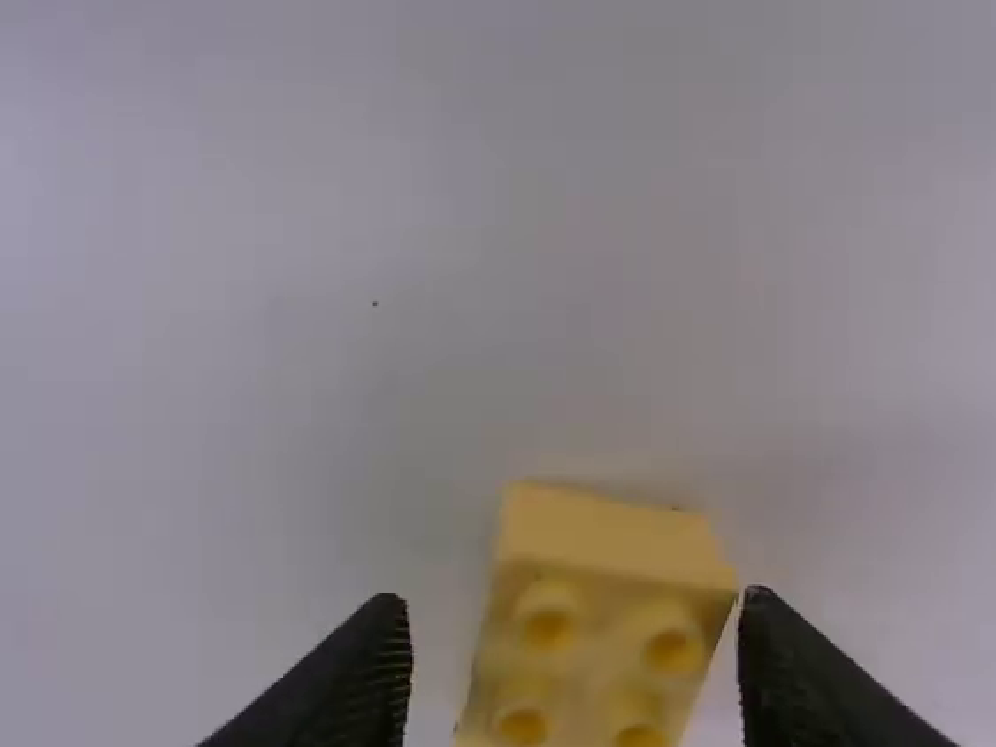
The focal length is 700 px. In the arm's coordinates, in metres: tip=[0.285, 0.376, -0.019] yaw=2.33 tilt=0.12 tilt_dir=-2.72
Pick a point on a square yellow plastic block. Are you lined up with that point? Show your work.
Square yellow plastic block: pixel (611, 600)
Spot straight below the gripper: (573, 629)
Error right in the image ≈ 0.005 m
Error up in the image ≈ 0.010 m
Image right, in the arm's axes = (cos(yaw), sin(yaw)) = (cos(2.33), sin(2.33)) = (-0.688, 0.725)
Image up, in the arm's axes = (-sin(yaw), cos(yaw)) = (-0.725, -0.688)
Move = error right × image right + error up × image up = 0.005 × (-0.688, 0.725) + 0.010 × (-0.725, -0.688) = (-0.011, -0.003) m
Target = tip + move = (0.285, 0.376) + (-0.011, -0.003) = (0.274, 0.373) m
Distance to move = √((-0.011)² + (-0.003)²) = 0.011 m
Lined up (within 0.02 m)? 0.011 < 0.02, so yes
